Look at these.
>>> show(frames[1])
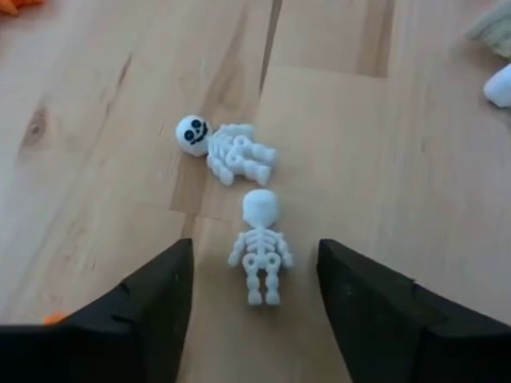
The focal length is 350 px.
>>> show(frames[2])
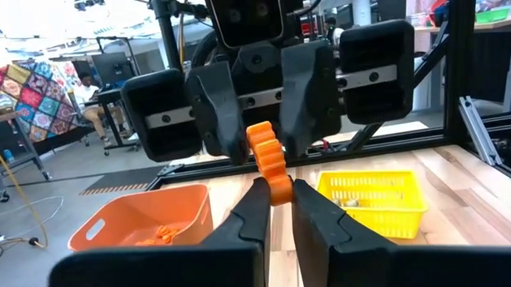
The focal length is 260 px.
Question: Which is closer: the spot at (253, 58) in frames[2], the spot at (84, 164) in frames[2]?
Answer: spot at (253, 58) in frames[2]

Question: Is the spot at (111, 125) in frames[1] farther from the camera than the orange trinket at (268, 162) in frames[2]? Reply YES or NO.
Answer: YES

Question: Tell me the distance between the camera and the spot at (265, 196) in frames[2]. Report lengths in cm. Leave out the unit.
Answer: 8.8

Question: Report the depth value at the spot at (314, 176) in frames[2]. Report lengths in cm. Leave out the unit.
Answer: 57.9

